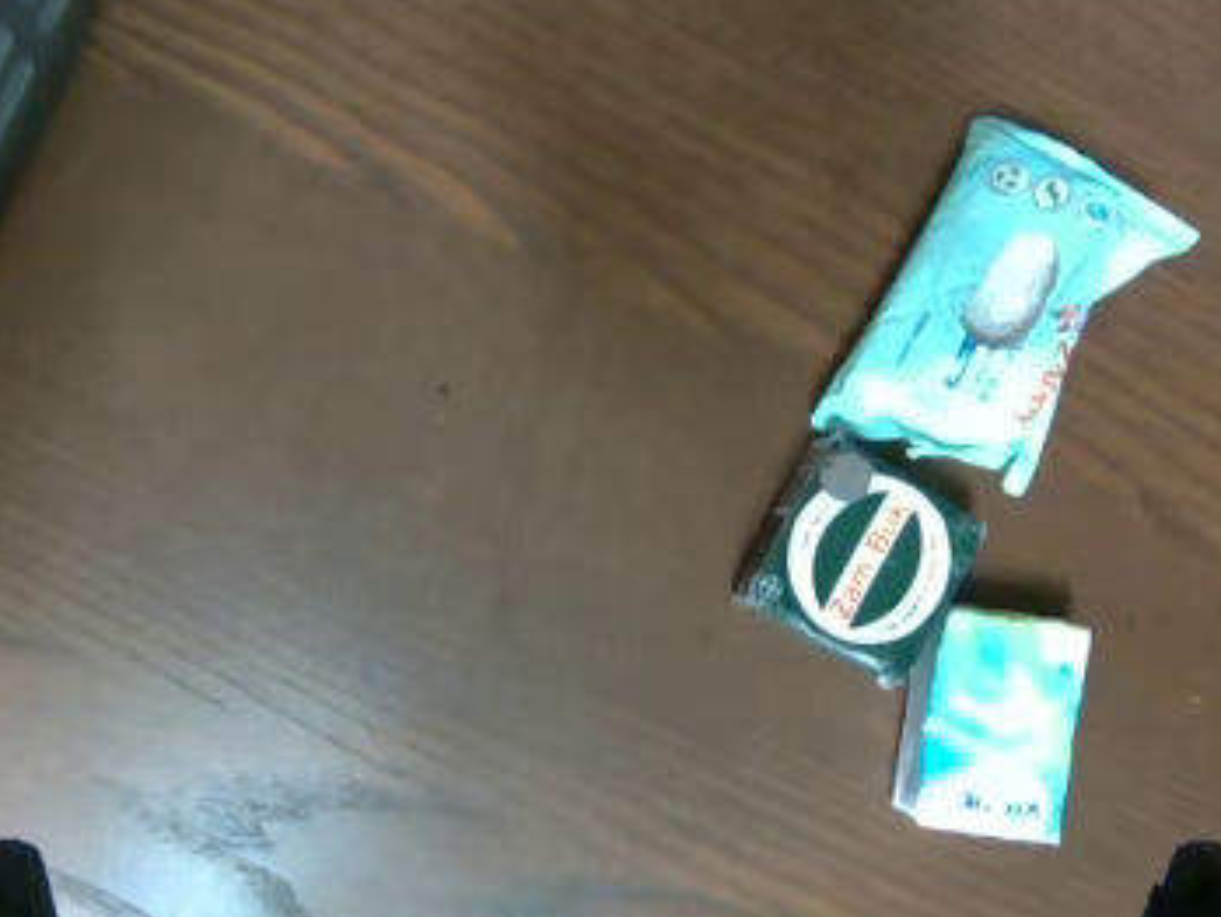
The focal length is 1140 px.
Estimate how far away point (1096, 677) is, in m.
0.41
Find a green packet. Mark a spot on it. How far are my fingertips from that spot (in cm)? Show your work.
Where the fingertips would meet: at (582, 913), depth: about 9.5 cm
Green packet: at (869, 544), depth: about 37.8 cm
Ahead = object depth - fingertip depth = 37.8 - 9.5 = 28.3 cm
Right of the fingertips: about 9.2 cm
Down from the fingertips: about -2.3 cm
Total distance = sqrt(ahead^2 + right^2 + down^2) = sqrt(28.3^2 + 9.2^2 + (-2.3)^2) = 29.8 cm
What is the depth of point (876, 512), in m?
0.38
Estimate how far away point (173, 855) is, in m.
0.38
